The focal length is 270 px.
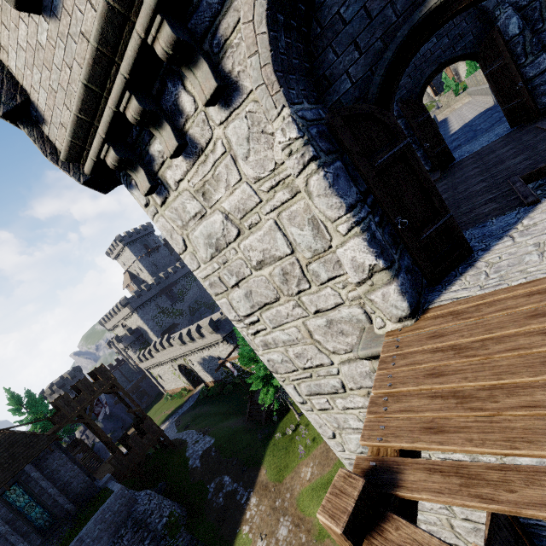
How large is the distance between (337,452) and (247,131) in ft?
21.6

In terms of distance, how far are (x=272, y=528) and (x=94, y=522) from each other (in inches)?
528

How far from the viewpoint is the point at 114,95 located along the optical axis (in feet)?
11.6

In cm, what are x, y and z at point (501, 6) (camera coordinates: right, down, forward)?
(580, -678, 694)

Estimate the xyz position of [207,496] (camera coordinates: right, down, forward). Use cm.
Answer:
(-581, 1993, 2430)

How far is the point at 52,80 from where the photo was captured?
3842 mm

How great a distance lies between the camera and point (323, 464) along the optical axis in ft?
68.6

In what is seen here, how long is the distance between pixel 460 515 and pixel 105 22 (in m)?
9.25

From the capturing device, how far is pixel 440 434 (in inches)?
80.3

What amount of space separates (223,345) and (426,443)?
139ft

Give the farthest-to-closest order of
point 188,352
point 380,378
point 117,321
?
1. point 117,321
2. point 188,352
3. point 380,378

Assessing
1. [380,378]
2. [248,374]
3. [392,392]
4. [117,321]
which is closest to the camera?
[392,392]

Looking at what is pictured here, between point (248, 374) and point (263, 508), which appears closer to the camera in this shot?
point (263, 508)

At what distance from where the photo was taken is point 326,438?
19.8 ft

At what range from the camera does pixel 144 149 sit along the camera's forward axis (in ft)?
14.2

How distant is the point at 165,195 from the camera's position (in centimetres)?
460

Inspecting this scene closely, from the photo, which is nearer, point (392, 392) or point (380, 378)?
point (392, 392)

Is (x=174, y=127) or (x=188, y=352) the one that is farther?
(x=188, y=352)

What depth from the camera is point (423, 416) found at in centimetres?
226

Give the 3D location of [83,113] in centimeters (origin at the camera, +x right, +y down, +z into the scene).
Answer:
(-269, -226, 388)

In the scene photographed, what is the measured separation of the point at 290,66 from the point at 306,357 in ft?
14.1

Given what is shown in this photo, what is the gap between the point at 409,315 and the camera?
333cm

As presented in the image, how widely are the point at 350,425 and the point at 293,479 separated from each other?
21381 millimetres
